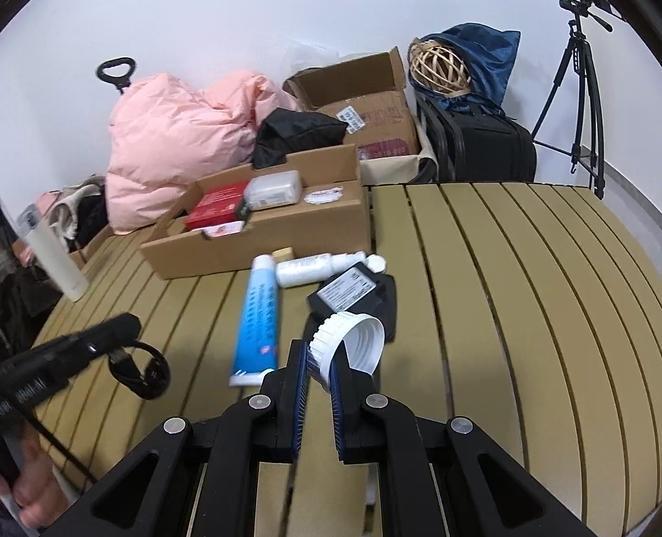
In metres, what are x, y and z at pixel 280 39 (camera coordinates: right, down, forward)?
(-0.145, -0.721, 0.640)

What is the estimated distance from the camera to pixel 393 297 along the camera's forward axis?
254 mm

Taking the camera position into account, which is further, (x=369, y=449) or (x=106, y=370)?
(x=106, y=370)

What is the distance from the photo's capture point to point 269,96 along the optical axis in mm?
466

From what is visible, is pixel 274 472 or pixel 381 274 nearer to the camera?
pixel 274 472

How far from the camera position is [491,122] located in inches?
20.63

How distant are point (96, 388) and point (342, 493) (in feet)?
1.03

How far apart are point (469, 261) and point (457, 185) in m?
0.18

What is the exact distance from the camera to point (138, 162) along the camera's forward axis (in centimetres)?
42.4

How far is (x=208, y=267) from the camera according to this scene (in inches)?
12.95

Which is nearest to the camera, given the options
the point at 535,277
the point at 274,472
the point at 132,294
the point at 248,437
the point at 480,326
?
the point at 248,437

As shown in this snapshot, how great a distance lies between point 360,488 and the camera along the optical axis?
14.3cm

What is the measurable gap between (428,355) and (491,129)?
22.06 inches

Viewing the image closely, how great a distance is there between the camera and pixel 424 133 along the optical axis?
55.0 cm

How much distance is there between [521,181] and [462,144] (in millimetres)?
317

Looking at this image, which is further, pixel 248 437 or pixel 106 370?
pixel 106 370

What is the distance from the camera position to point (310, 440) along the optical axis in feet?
0.58

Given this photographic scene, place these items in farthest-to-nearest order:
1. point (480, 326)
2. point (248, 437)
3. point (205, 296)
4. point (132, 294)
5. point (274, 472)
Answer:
1. point (132, 294)
2. point (205, 296)
3. point (480, 326)
4. point (274, 472)
5. point (248, 437)

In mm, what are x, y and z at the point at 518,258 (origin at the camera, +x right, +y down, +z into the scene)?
(214, -12, 264)

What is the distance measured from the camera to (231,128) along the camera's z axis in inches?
17.59

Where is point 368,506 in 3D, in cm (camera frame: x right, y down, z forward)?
(2.7, 15.6, 13.2)

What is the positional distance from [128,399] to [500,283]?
1.351ft

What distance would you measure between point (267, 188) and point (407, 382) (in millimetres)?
334
